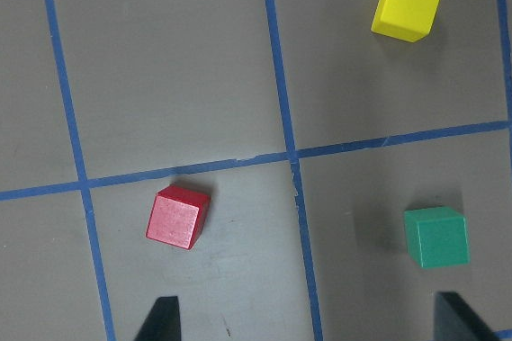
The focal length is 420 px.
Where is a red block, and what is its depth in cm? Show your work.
Location: (180, 208)
Edge pixels: (170, 244), (185, 188)
Size in the image = sqrt((185 - 170)^2 + (244 - 188)^2) = 58 px
True size ≈ 6.1 cm
Distance from the camera = focal length * true size / size in the image = 420 * 6.1 / 58 = 44.2 cm
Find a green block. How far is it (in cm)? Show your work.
Location: (435, 230)
Edge pixels: (406, 241), (466, 233)
Size in the image = sqrt((466 - 406)^2 + (241 - 233)^2) = 61 px
True size ≈ 6.1 cm
Distance from the camera = focal length * true size / size in the image = 420 * 6.1 / 61 = 42.0 cm
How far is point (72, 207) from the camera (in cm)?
47.1
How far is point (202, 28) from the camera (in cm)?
45.0
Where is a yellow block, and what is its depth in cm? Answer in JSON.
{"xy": [406, 12], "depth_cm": 39.5}
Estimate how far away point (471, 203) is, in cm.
45.7
